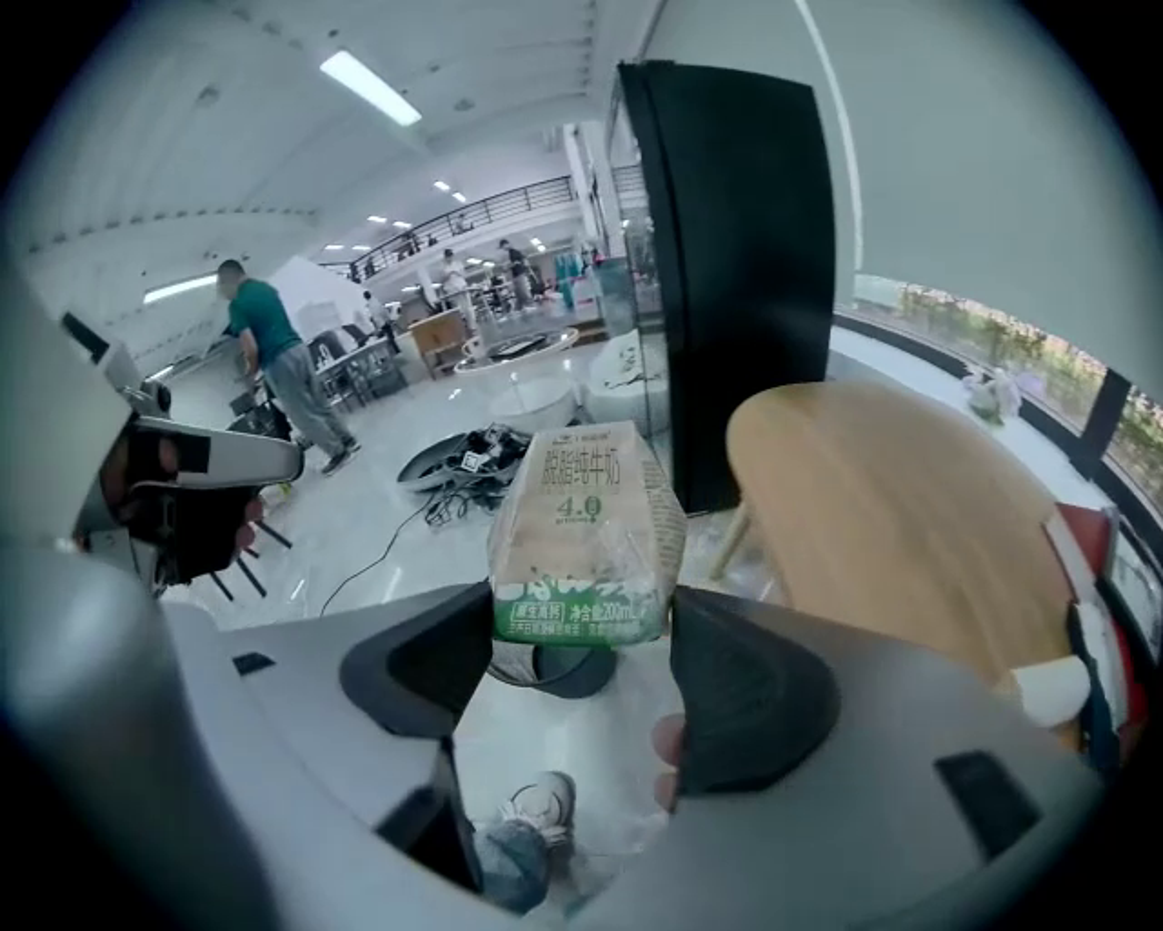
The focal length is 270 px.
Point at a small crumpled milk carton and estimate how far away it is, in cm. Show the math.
Pixel: (586, 537)
Edges: (492, 528), (684, 538)
Size in pixels = sqrt((684 - 492)^2 + (538 - 528)^2) = 192 px
Real size: about 7.3 cm
Distance from the camera = focal length * real size / size in pixels = 270 * 7.3 / 192 = 10.3 cm
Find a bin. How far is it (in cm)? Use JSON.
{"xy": [547, 668], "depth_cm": 51.9}
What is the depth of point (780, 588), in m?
0.174
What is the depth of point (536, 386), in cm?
130.2
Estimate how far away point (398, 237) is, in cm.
404.7
